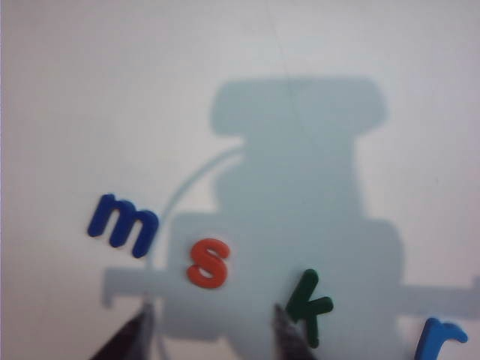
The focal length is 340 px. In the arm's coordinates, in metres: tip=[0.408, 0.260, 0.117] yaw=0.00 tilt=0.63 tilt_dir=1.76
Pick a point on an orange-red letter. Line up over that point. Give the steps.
Orange-red letter: at (211, 262)
Where the gripper would land: (248, 264)
Error right in the picture ≈ -0.019 m
Error up in the picture ≈ 0.001 m
Picture right, in the arm's axes = (cos(yaw), sin(yaw)) = (cos(0.00), sin(0.00)) = (1.000, 0.000)
Picture up, in the arm's axes = (-sin(yaw), cos(yaw)) = (0.000, 1.000)
Move = error right · picture right + error up · picture up = -0.019 · (1.000, 0.000) + 0.001 · (0.000, 1.000) = (-0.019, 0.001) m
New position = tip + move = (0.408, 0.260) + (-0.019, 0.001) = (0.389, 0.261) m
Length of the move = √((-0.019)² + 0.001²) = 0.019 m
Already lined up (within 0.02 m)? 0.019 < 0.02, so yes
